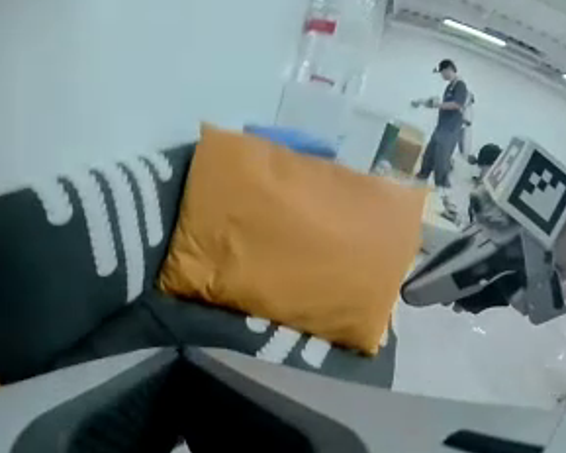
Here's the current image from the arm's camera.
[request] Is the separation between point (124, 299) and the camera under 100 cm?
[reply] yes
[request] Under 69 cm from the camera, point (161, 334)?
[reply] yes
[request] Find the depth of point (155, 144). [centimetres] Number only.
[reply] 62.8
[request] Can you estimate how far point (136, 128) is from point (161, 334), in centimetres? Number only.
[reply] 44.1
